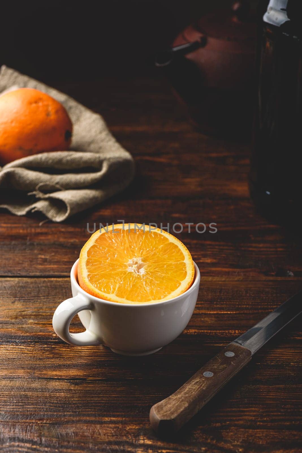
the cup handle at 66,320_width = 2.9 centimeters
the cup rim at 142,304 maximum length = 8.5 centimeters
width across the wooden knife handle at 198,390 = 1.8 centimeters
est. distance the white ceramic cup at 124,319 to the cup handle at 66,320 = 3.8 centimeters
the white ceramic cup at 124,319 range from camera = 48.6 centimeters
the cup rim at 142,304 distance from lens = 48.0 centimeters
